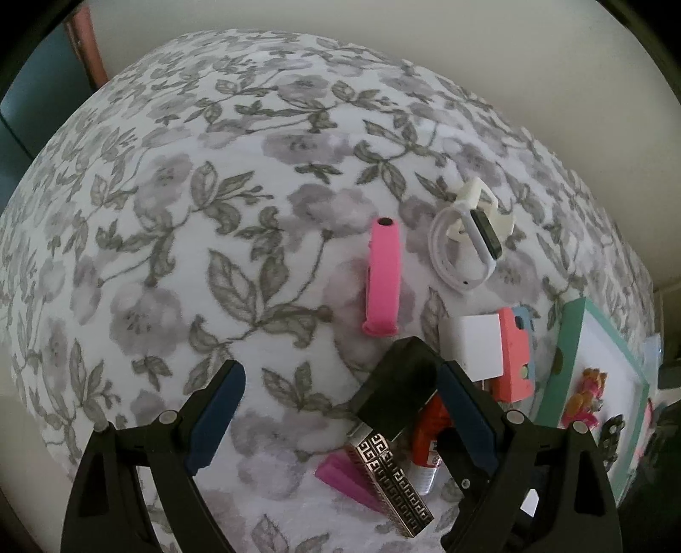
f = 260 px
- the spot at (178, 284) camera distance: 161mm.
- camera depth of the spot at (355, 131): 217mm.
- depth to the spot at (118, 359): 139mm.
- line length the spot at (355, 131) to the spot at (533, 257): 212mm.
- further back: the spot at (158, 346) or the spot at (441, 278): The spot at (441, 278).
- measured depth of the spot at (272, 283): 169mm.
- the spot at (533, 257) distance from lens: 200mm.
